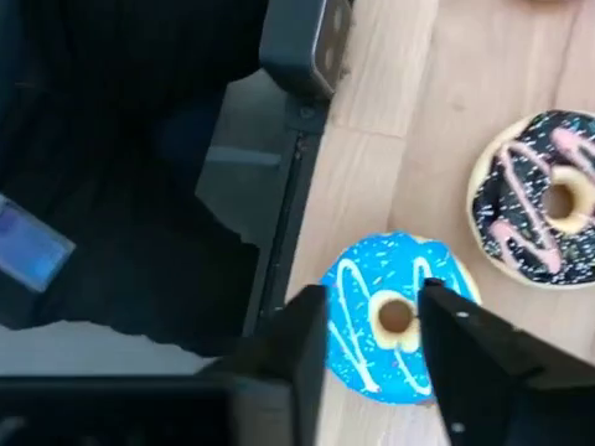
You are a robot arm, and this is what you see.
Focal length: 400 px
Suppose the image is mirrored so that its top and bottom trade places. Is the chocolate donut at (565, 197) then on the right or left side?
right

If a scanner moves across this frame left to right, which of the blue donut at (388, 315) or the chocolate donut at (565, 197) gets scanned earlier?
the blue donut

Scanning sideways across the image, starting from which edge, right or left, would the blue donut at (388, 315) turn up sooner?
right

